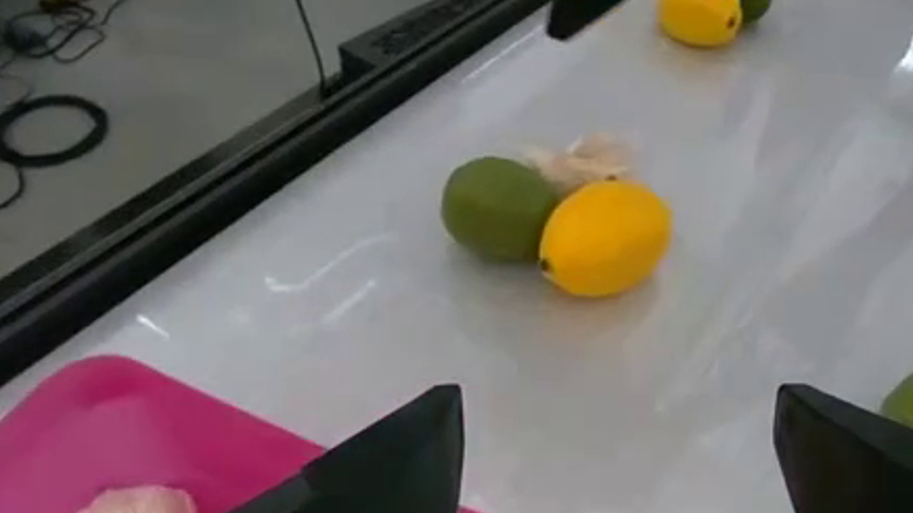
Q1. To tow the yellow fruit at pixel (608, 227) closer to the centre of the photo, which side of it should the rope be tied to, right or left?
A1. Left.

Q2. Of left or right, which half of the picture contains the yellow fruit at pixel (608, 227)?
A2. Right.

